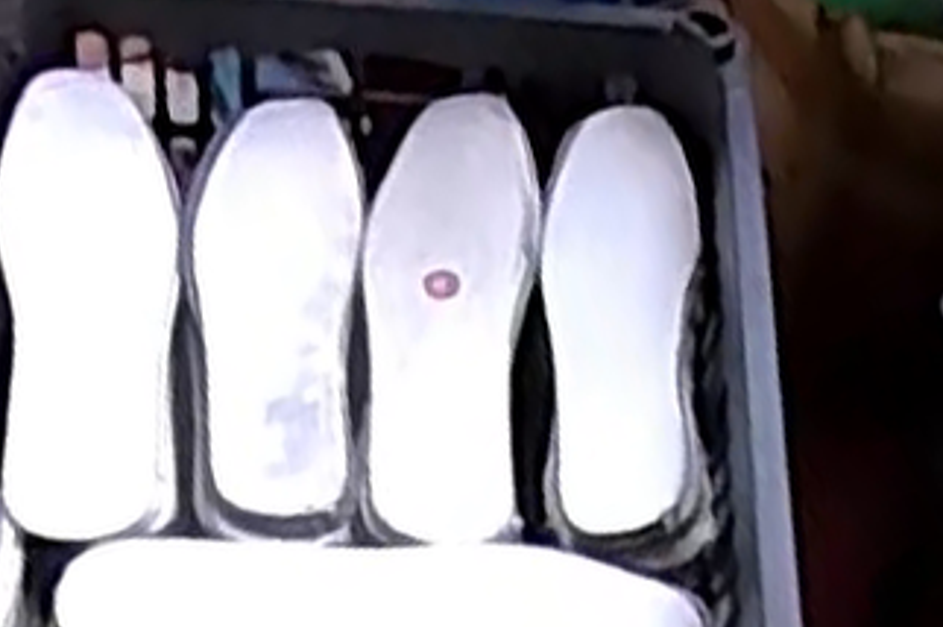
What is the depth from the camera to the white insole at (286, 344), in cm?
80.0
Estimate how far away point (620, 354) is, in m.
0.80
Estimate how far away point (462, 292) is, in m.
0.80
